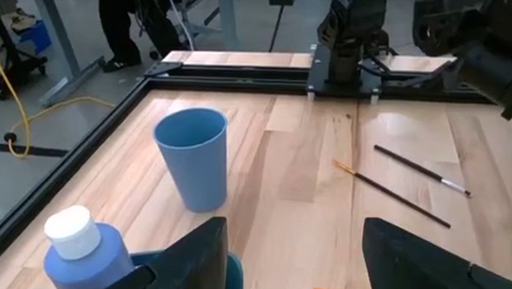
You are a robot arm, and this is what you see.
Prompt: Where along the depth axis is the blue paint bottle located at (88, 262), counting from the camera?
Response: 23.5cm

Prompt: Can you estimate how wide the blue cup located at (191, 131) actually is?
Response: 6.7cm

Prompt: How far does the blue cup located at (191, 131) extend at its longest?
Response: 12.0cm

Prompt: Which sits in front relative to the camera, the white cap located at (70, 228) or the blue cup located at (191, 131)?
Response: the white cap

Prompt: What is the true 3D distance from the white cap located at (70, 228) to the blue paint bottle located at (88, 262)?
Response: 2.4cm

